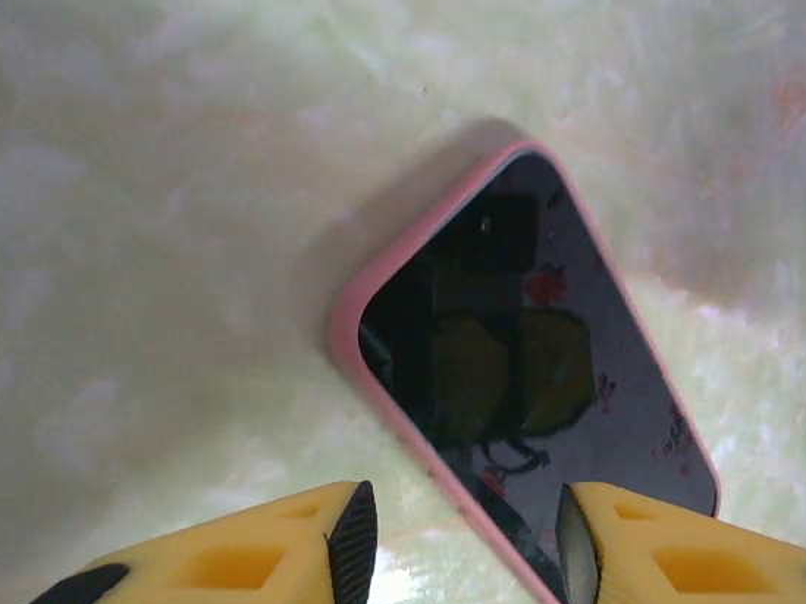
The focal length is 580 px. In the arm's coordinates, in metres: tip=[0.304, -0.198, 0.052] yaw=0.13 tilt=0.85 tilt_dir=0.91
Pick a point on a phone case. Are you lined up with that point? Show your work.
Phone case: pixel (339, 335)
Where the gripper would land, going straight down: (357, 435)
Offset right in the image ≈ -0.007 m
Offset up in the image ≈ 0.022 m
Image right, in the arm's axes = (cos(yaw), sin(yaw)) = (cos(0.13), sin(0.13)) = (0.992, 0.130)
Image up, in the arm's axes = (-sin(yaw), cos(yaw)) = (-0.130, 0.992)
Move = offset right · image right + offset up · image up = -0.007 · (0.992, 0.130) + 0.022 · (-0.130, 0.992) = (-0.010, 0.021) m
New position = tip + move = (0.304, -0.198) + (-0.010, 0.021) = (0.294, -0.177) m
Length of the move = √((-0.010)² + 0.021²) = 0.023 m
Lined up (within 0.02 m)? 0.023 ≥ 0.02, so no
